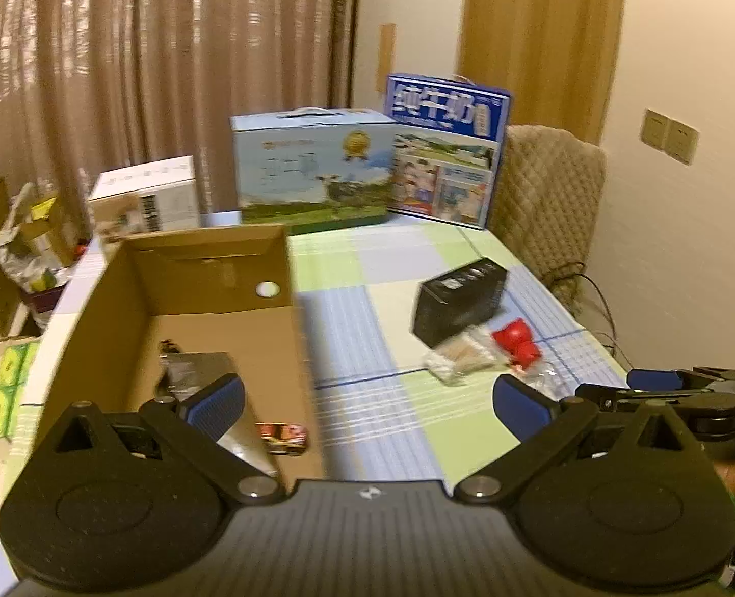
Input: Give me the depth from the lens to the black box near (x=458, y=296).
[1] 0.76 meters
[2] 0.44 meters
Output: 2
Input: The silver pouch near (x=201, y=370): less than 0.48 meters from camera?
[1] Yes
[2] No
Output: 1
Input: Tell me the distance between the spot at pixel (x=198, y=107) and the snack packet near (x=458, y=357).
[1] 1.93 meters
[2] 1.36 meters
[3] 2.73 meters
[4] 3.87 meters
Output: 2
